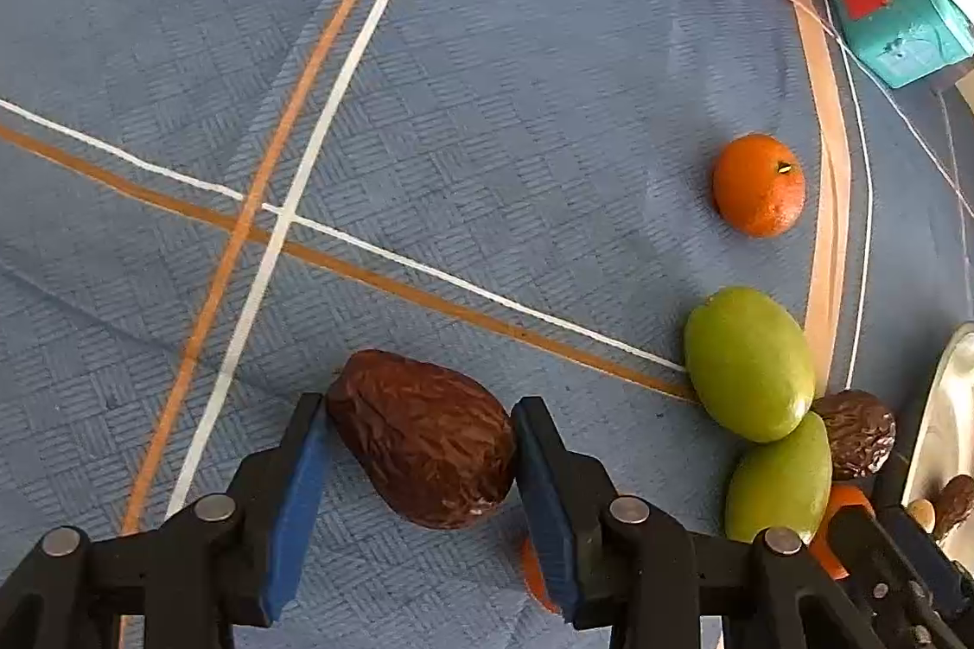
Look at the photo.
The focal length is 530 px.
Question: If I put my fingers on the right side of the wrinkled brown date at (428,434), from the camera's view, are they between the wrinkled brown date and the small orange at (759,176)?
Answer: yes

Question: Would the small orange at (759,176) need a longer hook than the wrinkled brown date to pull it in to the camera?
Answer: yes

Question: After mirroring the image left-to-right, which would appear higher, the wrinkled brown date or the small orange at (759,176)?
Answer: the small orange

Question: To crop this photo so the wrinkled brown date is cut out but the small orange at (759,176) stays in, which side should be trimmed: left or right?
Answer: left

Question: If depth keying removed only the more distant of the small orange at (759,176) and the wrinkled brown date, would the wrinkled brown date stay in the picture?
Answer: yes

